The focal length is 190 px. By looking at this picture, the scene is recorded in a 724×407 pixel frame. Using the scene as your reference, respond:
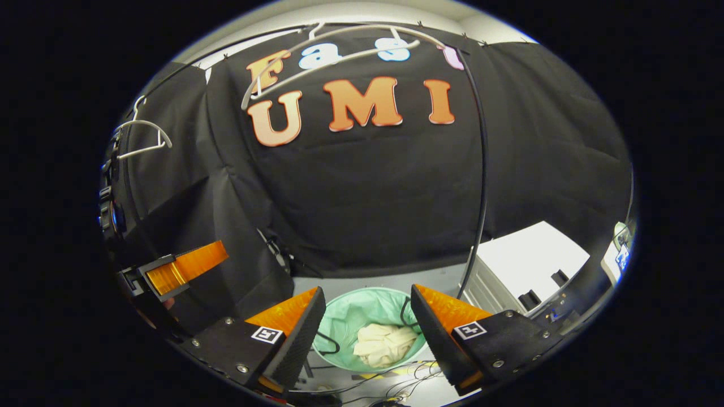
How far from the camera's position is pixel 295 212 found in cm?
102.3

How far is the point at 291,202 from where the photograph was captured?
3.254 ft

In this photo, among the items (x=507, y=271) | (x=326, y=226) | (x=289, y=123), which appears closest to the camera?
(x=507, y=271)

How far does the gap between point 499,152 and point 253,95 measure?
4.947 ft

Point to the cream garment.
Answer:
[386, 343]

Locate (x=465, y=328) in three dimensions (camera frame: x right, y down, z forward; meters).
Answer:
(0.055, 0.075, 0.065)

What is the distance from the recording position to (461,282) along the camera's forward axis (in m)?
0.706

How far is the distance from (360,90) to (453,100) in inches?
20.79

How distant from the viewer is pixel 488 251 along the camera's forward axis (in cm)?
57.0

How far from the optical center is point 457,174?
0.922 metres

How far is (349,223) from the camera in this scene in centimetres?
104.3

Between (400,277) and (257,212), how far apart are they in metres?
1.042

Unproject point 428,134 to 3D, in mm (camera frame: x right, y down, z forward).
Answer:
(346, -440, 847)

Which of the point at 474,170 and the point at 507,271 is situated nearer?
the point at 507,271

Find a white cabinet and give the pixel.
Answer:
(526, 265)

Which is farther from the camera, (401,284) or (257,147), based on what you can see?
(401,284)

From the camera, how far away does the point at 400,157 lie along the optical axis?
89.3cm

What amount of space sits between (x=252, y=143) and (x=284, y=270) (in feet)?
3.180

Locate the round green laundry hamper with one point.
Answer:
(344, 319)

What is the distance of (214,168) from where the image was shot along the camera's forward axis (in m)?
0.726

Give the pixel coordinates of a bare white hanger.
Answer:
(347, 60)
